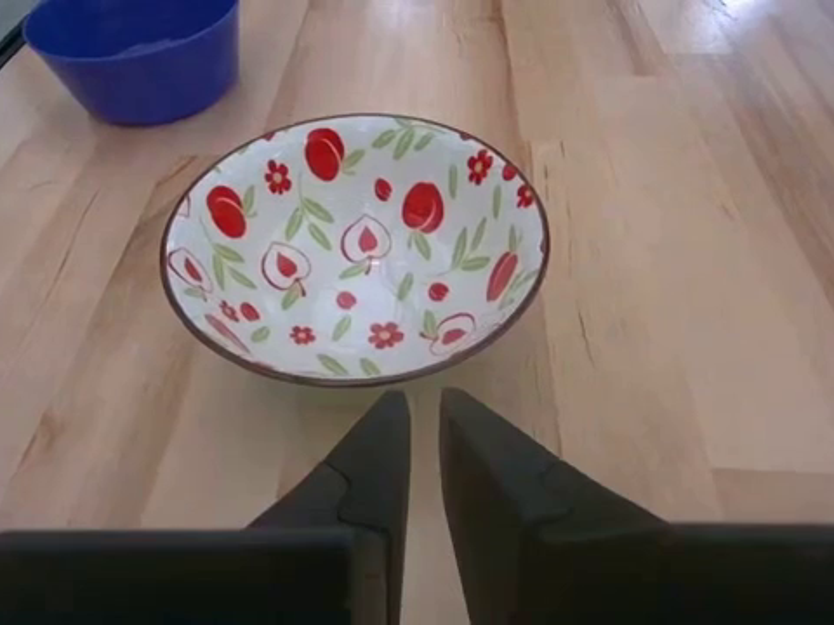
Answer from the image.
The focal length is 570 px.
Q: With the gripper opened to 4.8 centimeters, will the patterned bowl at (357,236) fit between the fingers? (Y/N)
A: N
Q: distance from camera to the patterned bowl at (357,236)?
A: 22.8 centimeters
